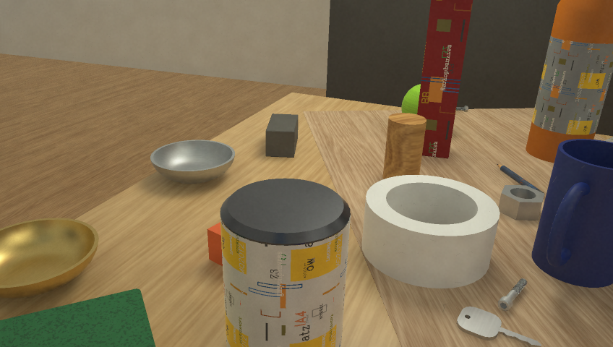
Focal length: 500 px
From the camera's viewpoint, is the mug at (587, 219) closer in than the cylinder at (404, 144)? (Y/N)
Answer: Y
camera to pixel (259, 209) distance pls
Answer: 11.0 inches
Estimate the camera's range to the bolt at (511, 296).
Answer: 14.9 inches
